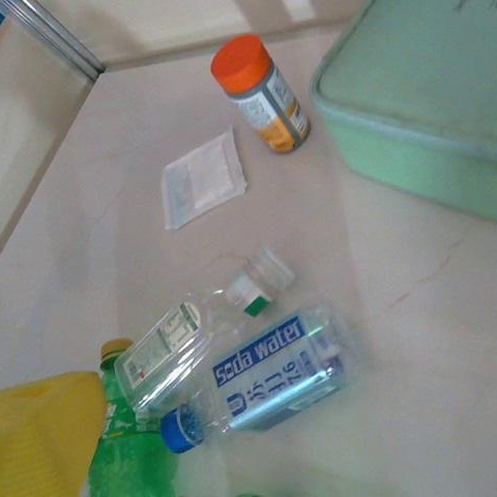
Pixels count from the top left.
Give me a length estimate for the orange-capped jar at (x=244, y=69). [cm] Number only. 11.4
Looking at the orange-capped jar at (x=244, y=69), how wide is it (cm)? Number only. 4.7
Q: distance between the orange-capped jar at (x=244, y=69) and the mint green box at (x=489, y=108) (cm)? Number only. 19.6
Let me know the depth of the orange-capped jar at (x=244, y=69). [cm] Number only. 33.7
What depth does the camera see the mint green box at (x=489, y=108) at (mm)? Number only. 243
